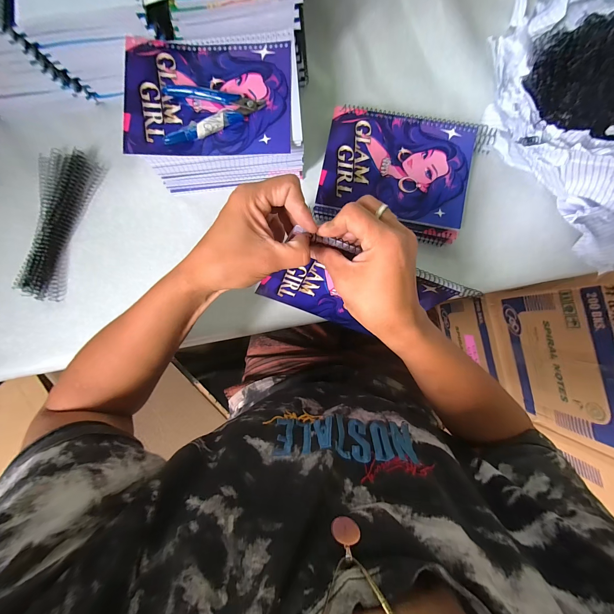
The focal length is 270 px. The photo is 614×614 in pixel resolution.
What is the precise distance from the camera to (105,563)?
13.7 cm

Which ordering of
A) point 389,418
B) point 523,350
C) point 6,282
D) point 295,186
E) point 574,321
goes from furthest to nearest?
point 523,350, point 574,321, point 6,282, point 389,418, point 295,186

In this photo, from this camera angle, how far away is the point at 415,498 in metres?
0.191

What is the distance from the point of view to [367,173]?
1.197 feet

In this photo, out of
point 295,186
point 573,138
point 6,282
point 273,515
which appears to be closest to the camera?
point 273,515

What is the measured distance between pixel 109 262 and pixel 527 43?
0.643m

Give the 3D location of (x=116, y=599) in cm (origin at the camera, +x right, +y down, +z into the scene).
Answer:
(-9.1, 14.0, 12.8)

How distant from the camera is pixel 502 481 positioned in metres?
0.212

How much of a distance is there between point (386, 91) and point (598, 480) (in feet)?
2.593

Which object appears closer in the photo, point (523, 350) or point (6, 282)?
point (6, 282)

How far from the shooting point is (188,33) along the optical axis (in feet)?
1.069

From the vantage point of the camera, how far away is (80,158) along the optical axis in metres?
0.398

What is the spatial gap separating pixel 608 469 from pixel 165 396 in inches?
33.46

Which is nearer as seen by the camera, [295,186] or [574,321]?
[295,186]

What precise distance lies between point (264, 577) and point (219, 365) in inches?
35.82

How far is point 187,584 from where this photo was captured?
5.18 inches

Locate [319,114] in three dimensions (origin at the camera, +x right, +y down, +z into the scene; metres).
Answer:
(0.019, -0.293, 0.406)

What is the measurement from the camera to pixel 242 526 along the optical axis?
0.162 metres

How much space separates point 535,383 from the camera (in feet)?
2.004

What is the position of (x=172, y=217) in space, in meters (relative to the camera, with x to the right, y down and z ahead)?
(-0.201, -0.134, 0.397)

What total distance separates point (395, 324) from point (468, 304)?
2.382 feet

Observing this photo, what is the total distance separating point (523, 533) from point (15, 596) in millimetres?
290
